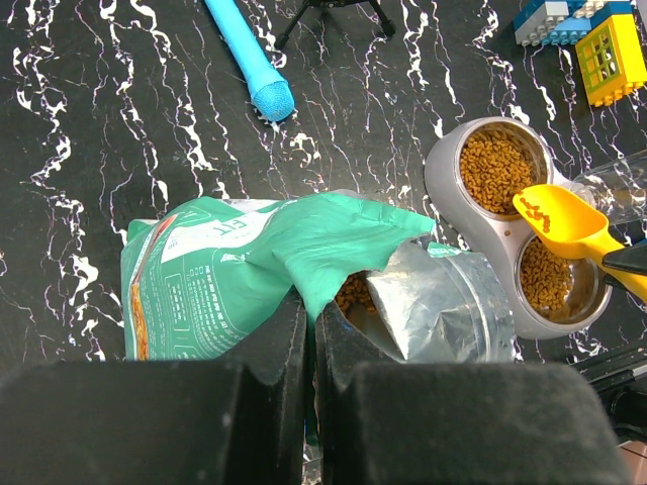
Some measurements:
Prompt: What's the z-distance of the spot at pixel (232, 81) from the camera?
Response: 50.9 cm

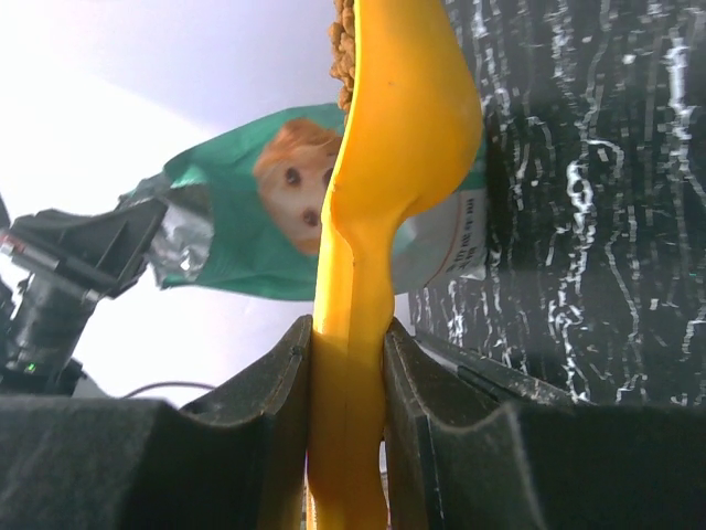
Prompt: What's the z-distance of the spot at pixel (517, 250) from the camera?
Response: 45.3 cm

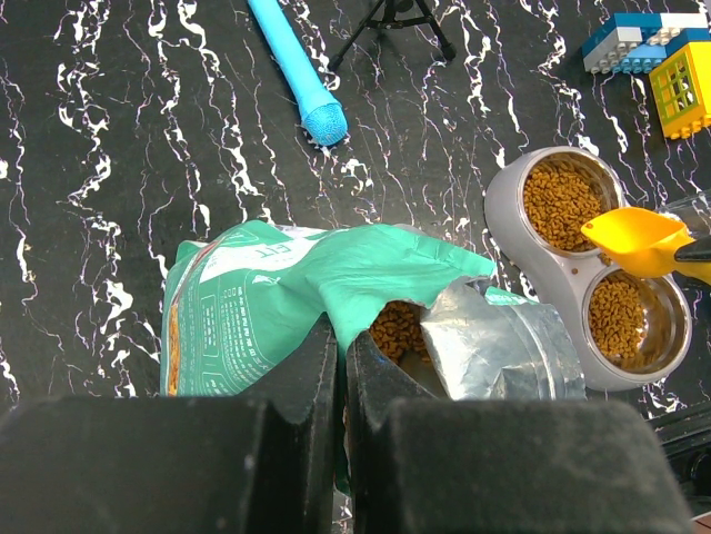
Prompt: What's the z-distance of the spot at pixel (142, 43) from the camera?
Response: 52.1 cm

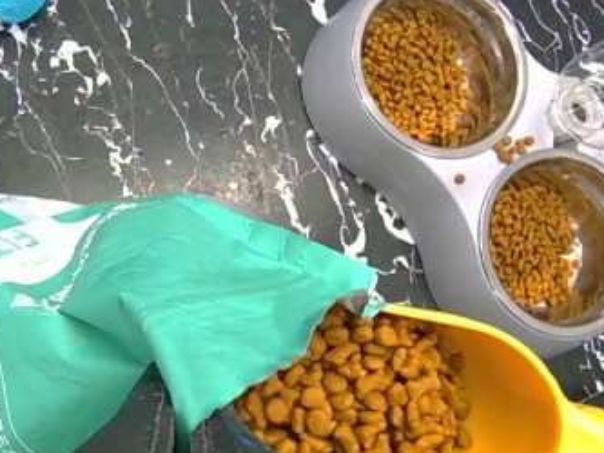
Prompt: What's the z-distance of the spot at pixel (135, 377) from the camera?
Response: 14.1 cm

